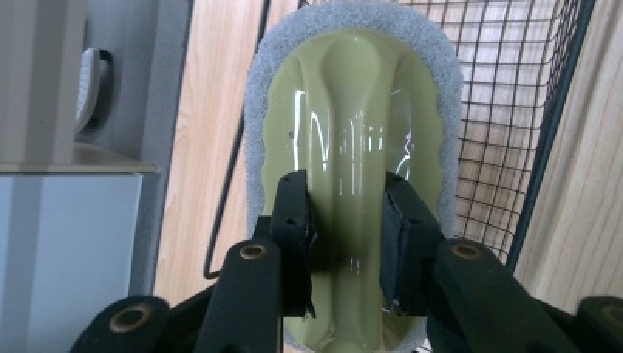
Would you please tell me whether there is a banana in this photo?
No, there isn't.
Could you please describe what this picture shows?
A black two-fingered gripper is over the glossy olive-green handle of a scrubber with a grey pad, above a black wire mesh basket on a light wood-grain surface.
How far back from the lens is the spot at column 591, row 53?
196 mm
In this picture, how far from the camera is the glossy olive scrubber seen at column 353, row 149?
87 mm
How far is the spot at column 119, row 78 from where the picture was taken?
1705 mm
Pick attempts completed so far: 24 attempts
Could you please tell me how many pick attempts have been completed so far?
So far, 24 pick attempts have been completed.
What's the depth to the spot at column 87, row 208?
1289 mm
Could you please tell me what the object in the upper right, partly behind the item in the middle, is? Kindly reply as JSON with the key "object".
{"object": "black wire mesh basket"}
